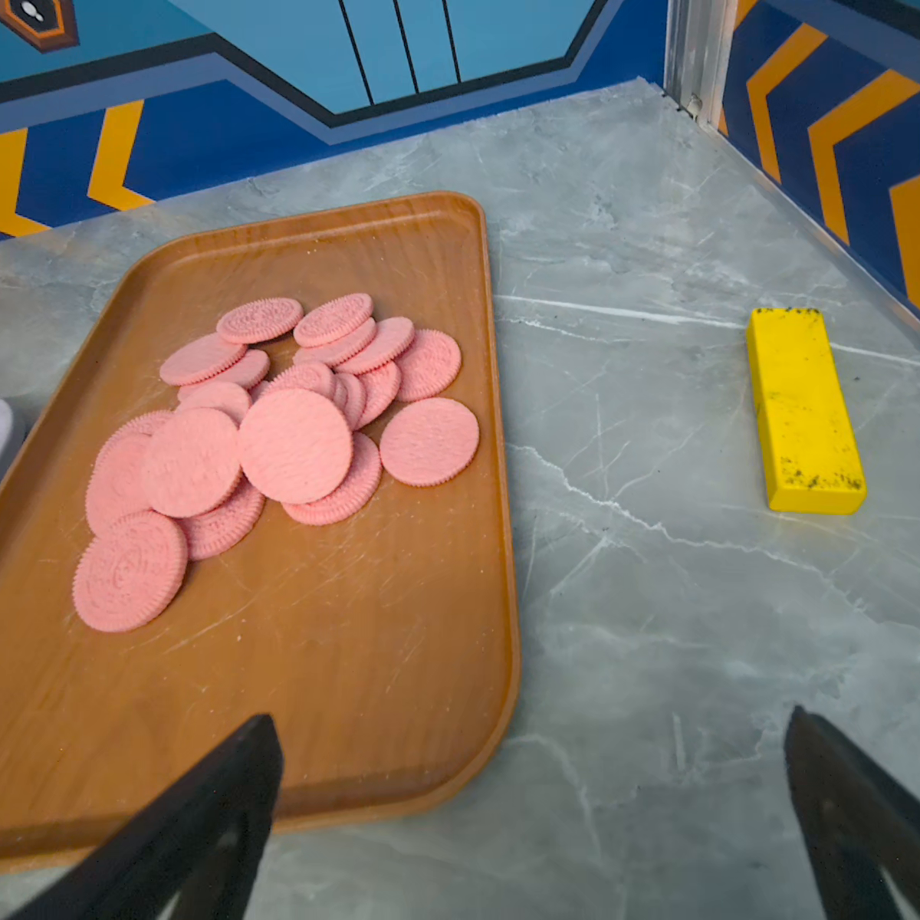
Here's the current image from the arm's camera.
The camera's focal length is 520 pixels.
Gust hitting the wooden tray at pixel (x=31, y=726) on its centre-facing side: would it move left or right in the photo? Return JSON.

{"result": "left"}

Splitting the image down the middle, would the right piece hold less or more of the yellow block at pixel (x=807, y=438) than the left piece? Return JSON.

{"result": "more"}

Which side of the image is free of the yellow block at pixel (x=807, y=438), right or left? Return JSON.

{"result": "left"}

